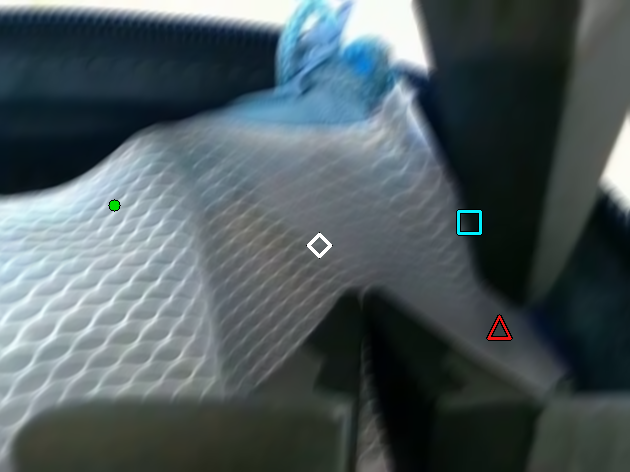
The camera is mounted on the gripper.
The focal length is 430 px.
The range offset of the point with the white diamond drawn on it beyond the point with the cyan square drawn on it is 4 cm.
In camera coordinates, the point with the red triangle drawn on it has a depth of 10 cm.
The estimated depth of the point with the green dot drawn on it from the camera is 9 cm.
